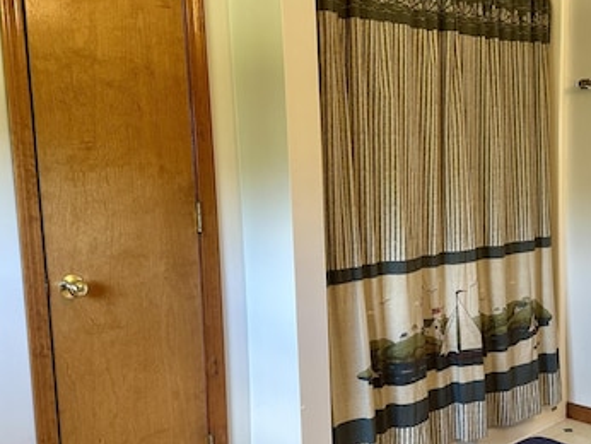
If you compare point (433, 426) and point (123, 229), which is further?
point (433, 426)

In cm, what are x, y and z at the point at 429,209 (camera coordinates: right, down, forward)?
(50, -5, 268)

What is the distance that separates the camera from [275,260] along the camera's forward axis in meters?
2.28

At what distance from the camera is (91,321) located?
84.9 inches

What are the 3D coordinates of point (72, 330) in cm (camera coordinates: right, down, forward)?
(-61, 30, 212)

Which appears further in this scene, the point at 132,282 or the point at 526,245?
the point at 526,245

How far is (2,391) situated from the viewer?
202 cm

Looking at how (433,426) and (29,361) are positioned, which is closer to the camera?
(29,361)

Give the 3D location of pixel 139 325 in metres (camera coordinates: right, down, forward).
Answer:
(-0.45, 0.31, 2.24)

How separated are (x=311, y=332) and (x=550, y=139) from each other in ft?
5.19

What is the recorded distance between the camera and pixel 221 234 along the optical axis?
236cm

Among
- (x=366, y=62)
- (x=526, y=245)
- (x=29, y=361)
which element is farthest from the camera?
(x=526, y=245)

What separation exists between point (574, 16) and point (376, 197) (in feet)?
4.58

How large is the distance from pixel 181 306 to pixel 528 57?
178cm

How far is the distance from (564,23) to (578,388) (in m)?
1.66

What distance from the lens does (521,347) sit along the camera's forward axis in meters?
3.01

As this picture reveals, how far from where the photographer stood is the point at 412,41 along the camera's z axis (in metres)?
2.57

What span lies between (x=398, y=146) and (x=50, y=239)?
1.16 meters

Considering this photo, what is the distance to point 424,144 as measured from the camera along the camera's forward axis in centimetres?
265

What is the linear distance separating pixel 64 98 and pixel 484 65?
5.20 feet

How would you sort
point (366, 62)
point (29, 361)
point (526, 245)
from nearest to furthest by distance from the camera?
point (29, 361) < point (366, 62) < point (526, 245)

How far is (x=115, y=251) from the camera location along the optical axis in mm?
2177

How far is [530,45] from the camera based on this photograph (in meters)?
3.02
